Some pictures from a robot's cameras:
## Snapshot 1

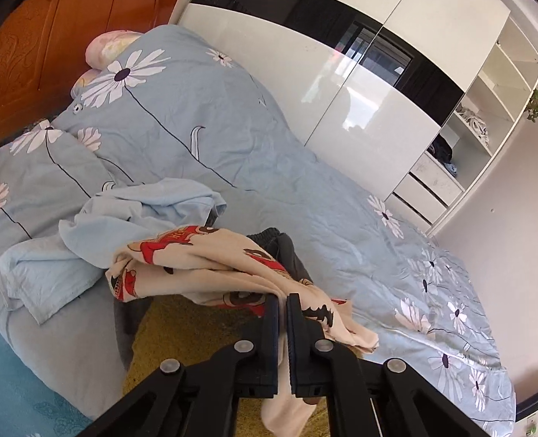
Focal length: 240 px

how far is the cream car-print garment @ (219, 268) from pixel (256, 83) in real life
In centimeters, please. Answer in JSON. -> {"answer_cm": 83.4}
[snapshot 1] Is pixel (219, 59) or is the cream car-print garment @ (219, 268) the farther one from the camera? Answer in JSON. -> {"answer": "pixel (219, 59)"}
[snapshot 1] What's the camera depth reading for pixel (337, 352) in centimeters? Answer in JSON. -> {"answer_cm": 6.7}
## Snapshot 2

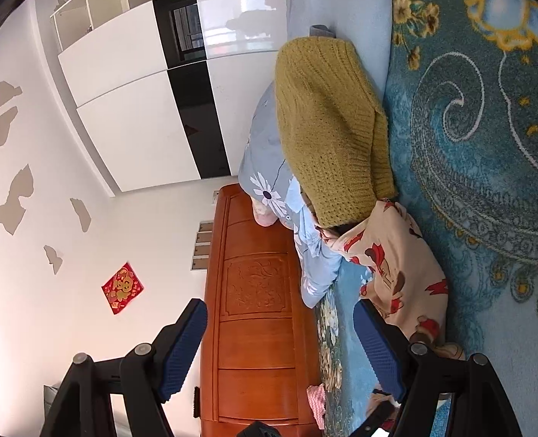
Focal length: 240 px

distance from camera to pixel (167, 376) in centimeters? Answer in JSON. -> {"answer_cm": 6.2}
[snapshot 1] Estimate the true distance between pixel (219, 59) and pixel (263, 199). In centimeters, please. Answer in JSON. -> {"answer_cm": 50.0}
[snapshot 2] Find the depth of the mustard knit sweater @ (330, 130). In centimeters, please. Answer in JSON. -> {"answer_cm": 30.1}
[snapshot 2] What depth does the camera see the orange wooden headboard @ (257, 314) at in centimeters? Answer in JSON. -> {"answer_cm": 113.8}
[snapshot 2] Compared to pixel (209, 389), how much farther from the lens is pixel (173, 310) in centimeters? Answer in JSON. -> {"answer_cm": 43.9}
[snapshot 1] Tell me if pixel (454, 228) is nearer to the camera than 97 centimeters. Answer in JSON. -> {"answer": false}
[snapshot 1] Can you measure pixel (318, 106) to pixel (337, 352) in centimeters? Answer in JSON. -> {"answer_cm": 127.8}
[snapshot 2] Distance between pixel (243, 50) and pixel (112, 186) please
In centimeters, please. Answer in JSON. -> {"answer_cm": 188.8}
